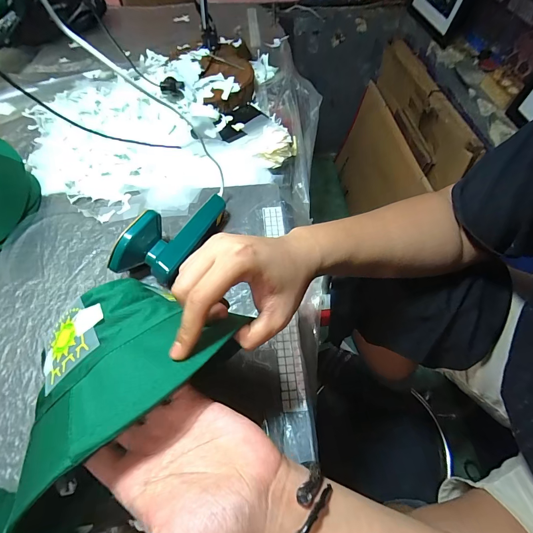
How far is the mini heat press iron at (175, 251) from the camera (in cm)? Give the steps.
Edges: (108, 267), (224, 200)
Actual span across the view ≈ 19.6 cm
Span in the image = √((224 − 108)² + (267 − 200)²) = 134 px
Focal length ≈ 310 px
Depth = focal length × actual span ÷ span in the image = 310 × 19.6 ÷ 134 = 45.3 cm
